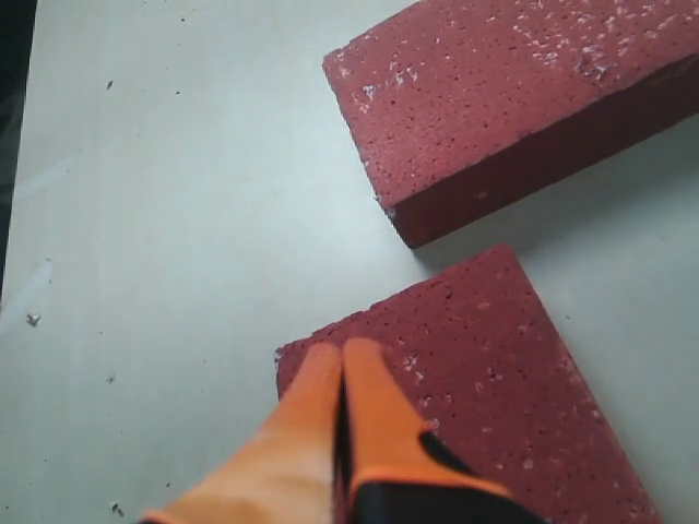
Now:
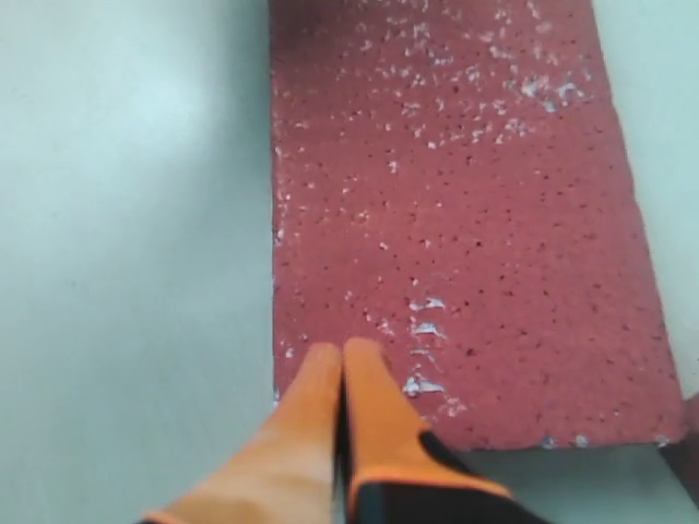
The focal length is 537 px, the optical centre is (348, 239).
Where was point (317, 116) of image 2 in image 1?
out of view
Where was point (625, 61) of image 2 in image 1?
out of view
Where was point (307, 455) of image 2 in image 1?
on the gripper
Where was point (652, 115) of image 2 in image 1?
out of view
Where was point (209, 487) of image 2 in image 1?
on the gripper
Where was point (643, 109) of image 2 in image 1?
out of view
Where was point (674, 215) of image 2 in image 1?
out of view
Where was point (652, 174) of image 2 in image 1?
out of view
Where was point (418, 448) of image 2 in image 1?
on the gripper
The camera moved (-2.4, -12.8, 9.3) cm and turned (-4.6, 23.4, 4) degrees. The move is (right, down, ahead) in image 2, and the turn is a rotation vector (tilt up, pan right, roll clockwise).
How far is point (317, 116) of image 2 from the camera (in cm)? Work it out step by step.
Same point in image 1: out of view, so can't triangulate
Depth by eye ~ 18.8 cm
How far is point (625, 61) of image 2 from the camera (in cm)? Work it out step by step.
Same point in image 1: out of view, so can't triangulate
Depth by eye ~ 23.9 cm
